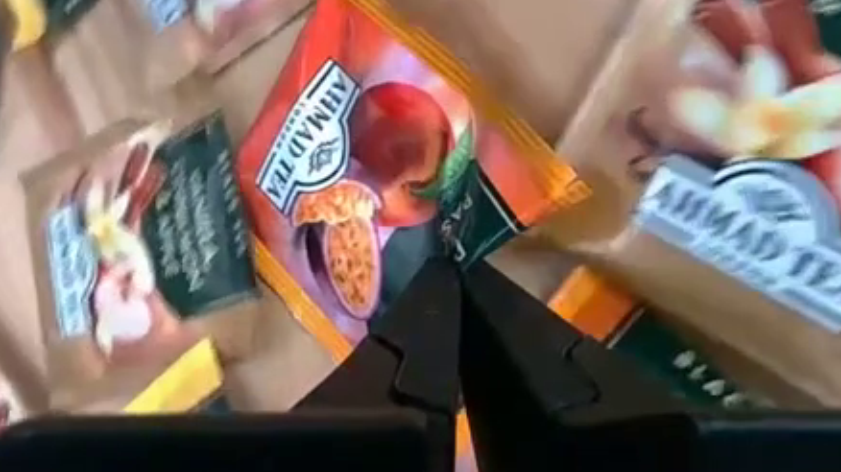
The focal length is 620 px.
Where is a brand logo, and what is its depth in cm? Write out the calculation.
Position in the image: (749, 217)
Edge pixels: (740, 280), (800, 170)
Span in the image = sqrt((800 - 740)^2 + (280 - 170)^2) = 125 px
True span: about 1.9 cm
Depth = focal length * true span / span in the image = 620 * 1.9 / 125 = 9.4 cm
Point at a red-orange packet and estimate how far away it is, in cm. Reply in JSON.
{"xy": [396, 171], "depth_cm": 12.0}
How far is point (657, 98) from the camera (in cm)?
10.2
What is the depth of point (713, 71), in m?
0.098
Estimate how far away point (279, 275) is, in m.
0.133
